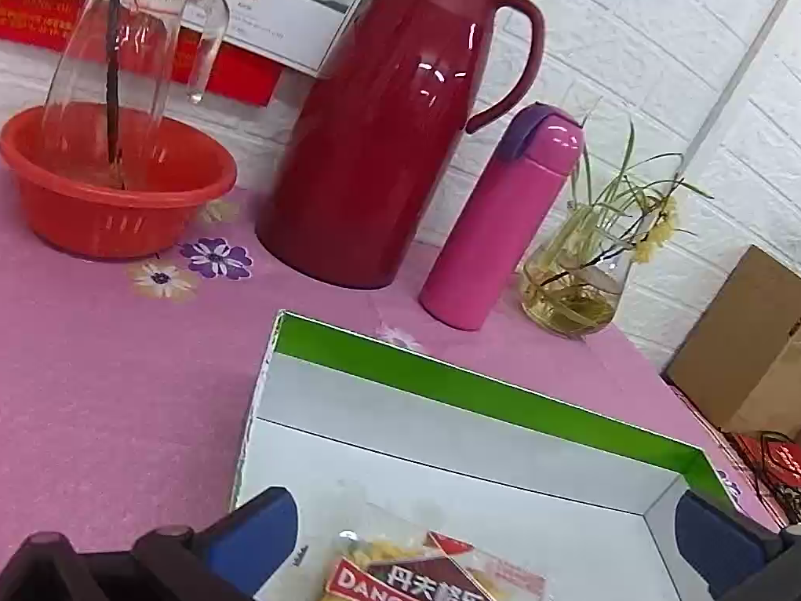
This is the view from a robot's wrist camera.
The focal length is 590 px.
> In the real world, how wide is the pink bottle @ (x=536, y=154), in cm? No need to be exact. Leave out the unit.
6
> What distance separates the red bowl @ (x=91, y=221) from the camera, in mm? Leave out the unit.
292
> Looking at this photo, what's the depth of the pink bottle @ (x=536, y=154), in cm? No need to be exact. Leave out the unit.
43
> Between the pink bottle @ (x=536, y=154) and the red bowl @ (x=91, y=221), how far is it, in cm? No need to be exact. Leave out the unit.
32
